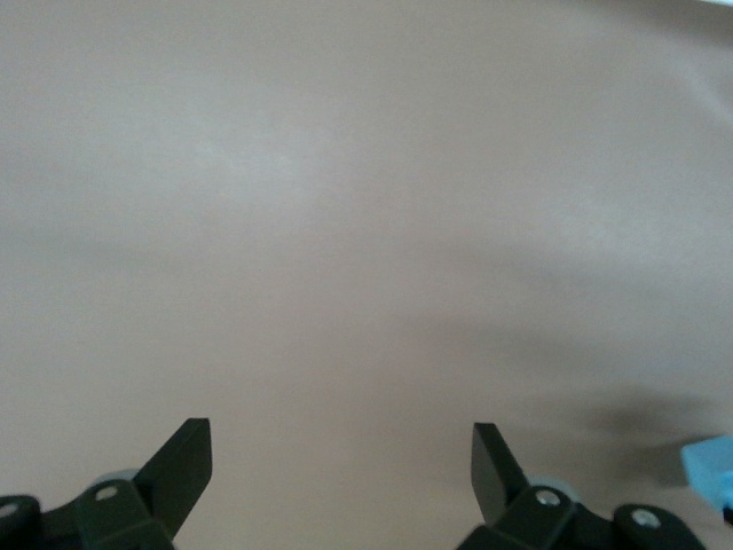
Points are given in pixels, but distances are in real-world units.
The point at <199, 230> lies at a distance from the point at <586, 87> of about 0.487 m.
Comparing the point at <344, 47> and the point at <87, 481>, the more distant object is the point at <87, 481>.
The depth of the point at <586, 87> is 0.506 m.
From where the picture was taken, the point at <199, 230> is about 0.543 m away.
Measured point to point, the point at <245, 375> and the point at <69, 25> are 0.462 m apart.
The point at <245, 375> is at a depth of 0.568 m.
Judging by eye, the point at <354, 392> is 0.567 m from the camera.
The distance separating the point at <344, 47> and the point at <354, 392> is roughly 0.415 m.
